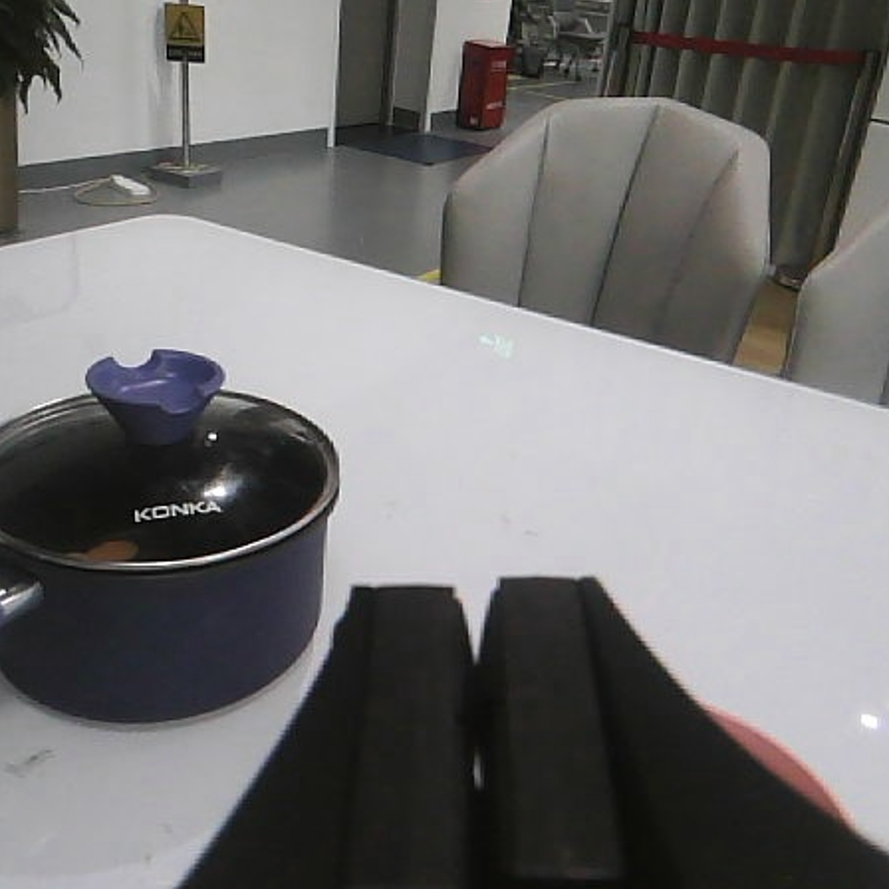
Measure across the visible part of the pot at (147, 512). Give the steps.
Actual span: about 15.3 cm
Opposite edges: (42, 704), (135, 367)
Apparent span = sqrt((135 - 42)^2 + (704 - 367)^2) = 350 px
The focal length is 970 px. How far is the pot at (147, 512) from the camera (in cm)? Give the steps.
Depth = focal length * actual span / apparent span = 970 * 15.3 / 350 = 42.4 cm
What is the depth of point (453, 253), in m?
1.459
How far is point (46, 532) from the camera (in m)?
0.427
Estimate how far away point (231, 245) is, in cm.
110.1
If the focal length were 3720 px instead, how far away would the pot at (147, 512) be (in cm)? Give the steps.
Depth = focal length * actual span / apparent span = 3720 * 15.3 / 350 = 162.6 cm
